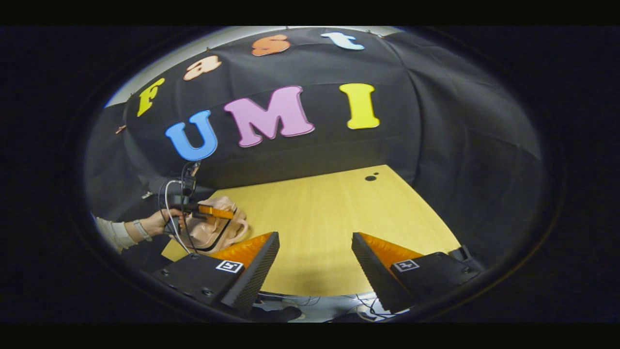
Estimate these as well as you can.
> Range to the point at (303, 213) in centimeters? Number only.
57.4
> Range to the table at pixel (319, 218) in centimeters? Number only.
52.9
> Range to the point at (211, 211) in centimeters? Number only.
35.2
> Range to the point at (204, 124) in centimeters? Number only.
55.1
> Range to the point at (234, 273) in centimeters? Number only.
6.1
